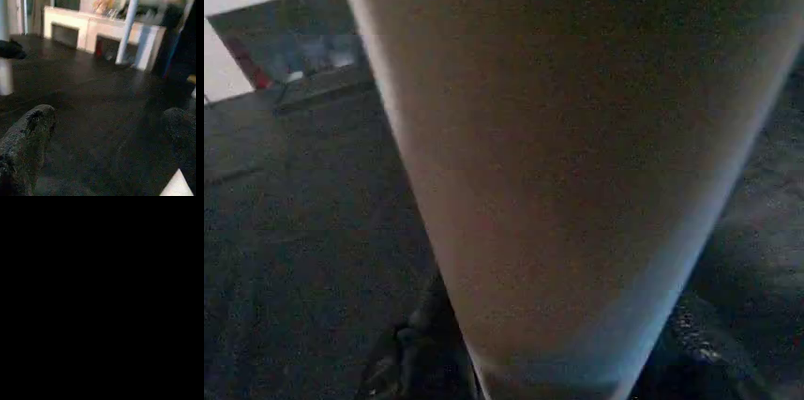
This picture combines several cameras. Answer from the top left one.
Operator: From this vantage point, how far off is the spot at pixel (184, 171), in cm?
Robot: ~7.5 cm
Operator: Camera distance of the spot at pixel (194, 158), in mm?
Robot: ~70 mm
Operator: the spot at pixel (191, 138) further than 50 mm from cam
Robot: yes
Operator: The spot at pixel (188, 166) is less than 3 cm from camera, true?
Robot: no
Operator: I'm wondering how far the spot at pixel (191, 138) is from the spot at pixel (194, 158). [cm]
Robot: ~0.9 cm
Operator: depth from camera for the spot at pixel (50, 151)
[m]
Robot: ~0.222 m
